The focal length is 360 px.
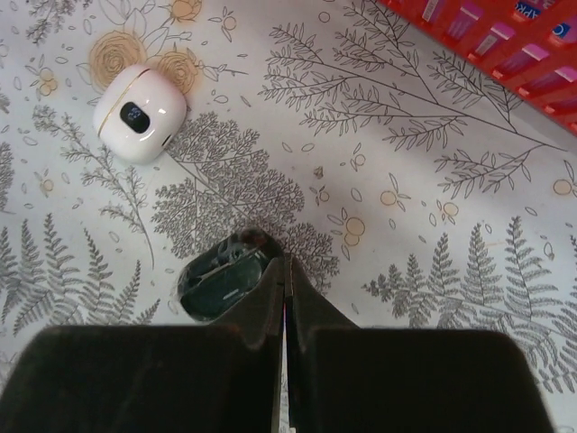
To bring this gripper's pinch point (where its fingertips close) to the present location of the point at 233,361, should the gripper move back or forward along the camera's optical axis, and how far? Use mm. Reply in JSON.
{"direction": "back", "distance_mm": 111}

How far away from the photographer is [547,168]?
0.183m

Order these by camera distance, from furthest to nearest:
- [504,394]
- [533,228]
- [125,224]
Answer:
[125,224] > [533,228] > [504,394]

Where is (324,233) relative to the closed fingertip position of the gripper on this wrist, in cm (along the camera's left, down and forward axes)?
(-2.2, -1.2, 5.6)

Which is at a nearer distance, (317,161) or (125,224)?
(317,161)

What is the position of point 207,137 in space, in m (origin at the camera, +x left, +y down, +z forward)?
(0.049, -0.050, 0.213)

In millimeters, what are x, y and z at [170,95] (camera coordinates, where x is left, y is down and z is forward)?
(66, -70, 197)

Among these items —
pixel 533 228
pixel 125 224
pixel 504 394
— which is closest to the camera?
pixel 504 394

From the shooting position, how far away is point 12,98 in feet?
0.771

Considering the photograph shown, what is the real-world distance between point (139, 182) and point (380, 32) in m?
0.168

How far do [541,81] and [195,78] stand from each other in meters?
0.178

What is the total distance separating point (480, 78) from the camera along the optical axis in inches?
7.30

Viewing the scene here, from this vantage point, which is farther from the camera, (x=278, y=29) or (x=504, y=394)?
(x=278, y=29)

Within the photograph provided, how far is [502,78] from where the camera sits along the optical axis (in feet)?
0.544

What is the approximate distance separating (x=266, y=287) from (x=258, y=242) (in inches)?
3.31

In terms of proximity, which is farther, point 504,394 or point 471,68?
point 471,68

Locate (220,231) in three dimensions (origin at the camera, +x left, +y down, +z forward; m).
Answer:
(0.042, 0.007, 0.216)

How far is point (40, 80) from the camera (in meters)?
0.230

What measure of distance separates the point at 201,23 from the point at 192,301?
0.162 metres

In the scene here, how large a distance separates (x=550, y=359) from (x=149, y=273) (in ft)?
0.778

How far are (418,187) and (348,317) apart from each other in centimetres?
8.4

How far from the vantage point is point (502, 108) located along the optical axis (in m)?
0.185

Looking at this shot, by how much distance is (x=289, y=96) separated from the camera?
20.3 centimetres

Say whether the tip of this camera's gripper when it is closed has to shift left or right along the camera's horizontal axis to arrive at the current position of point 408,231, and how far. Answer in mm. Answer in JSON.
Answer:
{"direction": "right", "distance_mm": 68}

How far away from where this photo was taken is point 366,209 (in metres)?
0.200

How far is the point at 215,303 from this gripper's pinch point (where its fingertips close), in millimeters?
64

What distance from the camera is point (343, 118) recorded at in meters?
0.199
